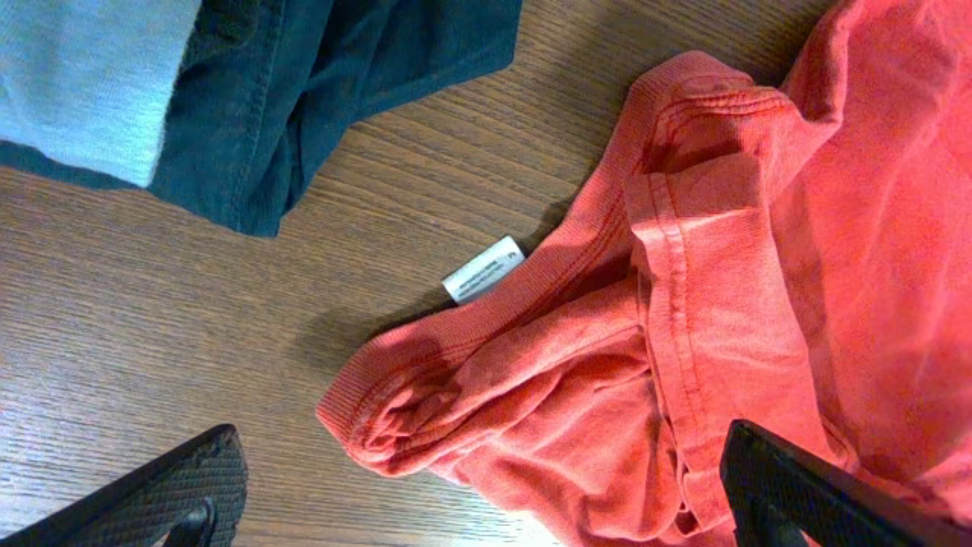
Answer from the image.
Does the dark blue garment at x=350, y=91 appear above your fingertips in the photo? Yes.
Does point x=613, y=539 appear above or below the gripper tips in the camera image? In the camera image, point x=613, y=539 is below the gripper tips.
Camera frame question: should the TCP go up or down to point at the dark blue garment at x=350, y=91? Needs to go up.
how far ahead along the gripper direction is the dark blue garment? 8.8cm ahead.
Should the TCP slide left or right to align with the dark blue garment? Going by the photo, left.
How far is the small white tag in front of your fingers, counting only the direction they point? About 10.9cm along the axis.
